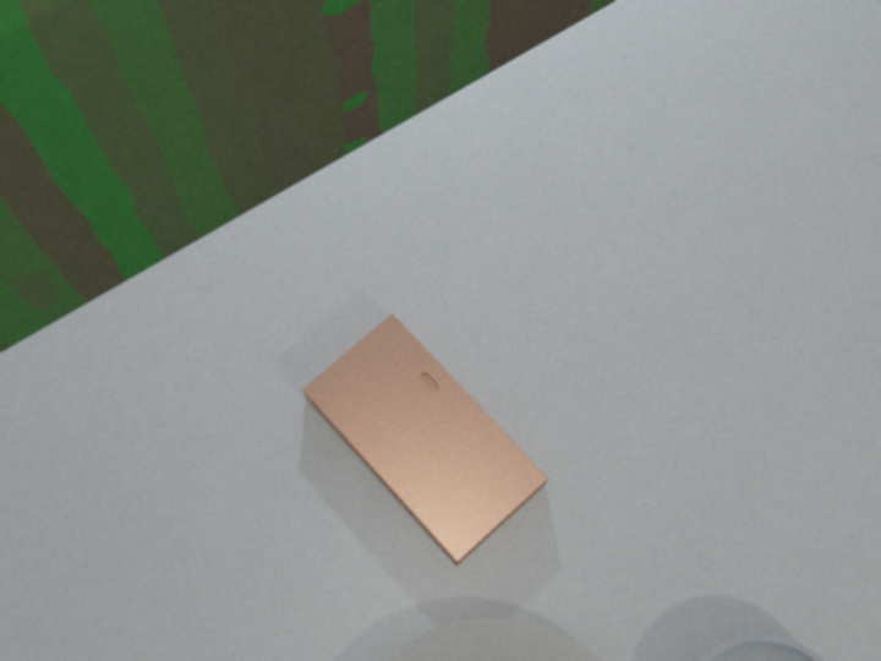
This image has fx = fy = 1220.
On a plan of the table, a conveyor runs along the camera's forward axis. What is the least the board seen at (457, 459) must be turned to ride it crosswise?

~48°

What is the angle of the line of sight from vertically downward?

~18°

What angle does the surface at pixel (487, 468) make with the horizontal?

~0°

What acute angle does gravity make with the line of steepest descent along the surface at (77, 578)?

~90°

